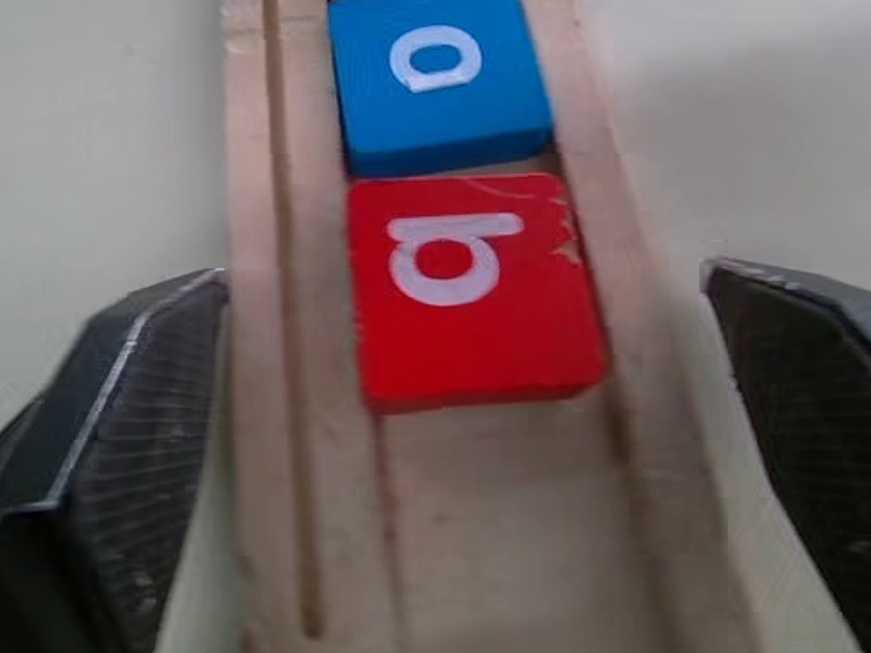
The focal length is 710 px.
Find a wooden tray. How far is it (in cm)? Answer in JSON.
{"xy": [537, 535], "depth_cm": 8.6}
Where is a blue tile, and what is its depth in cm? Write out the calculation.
Position in the image: (439, 70)
Edges: (339, 91), (535, 61)
Size in pixels = √((535 − 339)² + (91 − 61)²) = 198 px
True size ≈ 3.1 cm
Distance = focal length × true size ÷ size in pixels = 710 × 3.1 ÷ 198 = 11.1 cm
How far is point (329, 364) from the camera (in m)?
0.096
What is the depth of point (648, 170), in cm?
10.9
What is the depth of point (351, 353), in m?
0.096
